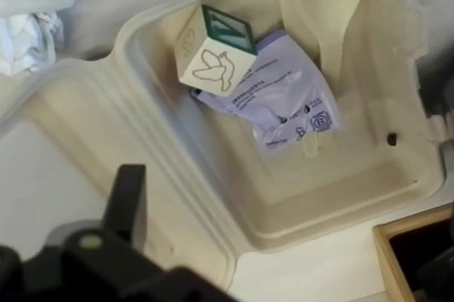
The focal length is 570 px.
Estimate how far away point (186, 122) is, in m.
0.329
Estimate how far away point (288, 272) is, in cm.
50.7
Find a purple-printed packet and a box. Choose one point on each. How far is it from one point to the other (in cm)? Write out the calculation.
Purple-printed packet: at (282, 98), depth: about 33.6 cm
Box: at (215, 44), depth: about 27.7 cm
Offset in the image plane: about 4.8 cm
Depth offset = 33.6 - 27.7 = 5.9 cm
Straight-line distance = sqrt(offset in the image plane^2 + depth offset^2) = sqrt(4.8^2 + 5.9^2) = 7.6 cm
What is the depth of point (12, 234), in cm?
33.1
